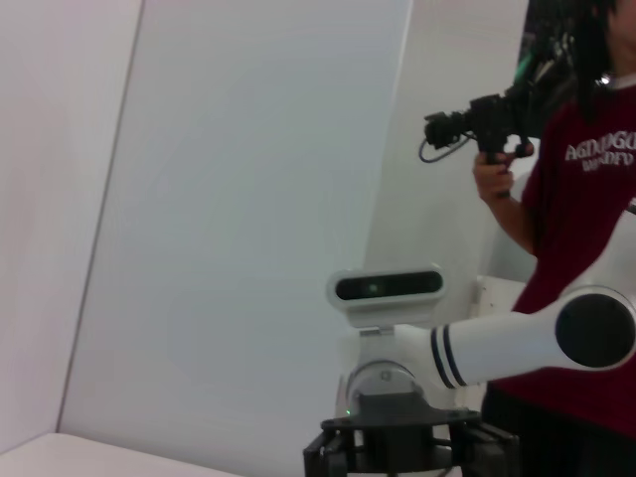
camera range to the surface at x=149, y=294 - 86 cm
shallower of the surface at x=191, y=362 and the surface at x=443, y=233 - The surface at x=191, y=362
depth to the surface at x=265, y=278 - 86 cm
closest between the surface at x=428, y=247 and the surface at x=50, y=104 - The surface at x=50, y=104
